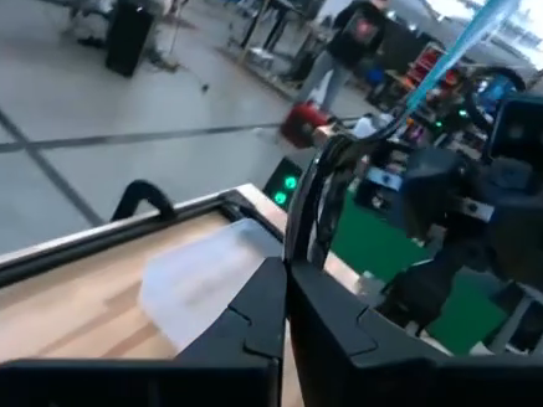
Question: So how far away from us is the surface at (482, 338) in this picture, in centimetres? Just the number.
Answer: 149.6

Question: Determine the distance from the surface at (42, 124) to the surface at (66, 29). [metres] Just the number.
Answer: 1.845

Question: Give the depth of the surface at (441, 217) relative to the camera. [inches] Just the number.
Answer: 10.5

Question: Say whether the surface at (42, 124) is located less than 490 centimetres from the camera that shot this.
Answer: yes

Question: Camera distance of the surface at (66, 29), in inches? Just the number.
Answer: 141.2

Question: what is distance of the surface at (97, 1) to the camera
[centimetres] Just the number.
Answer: 372.2

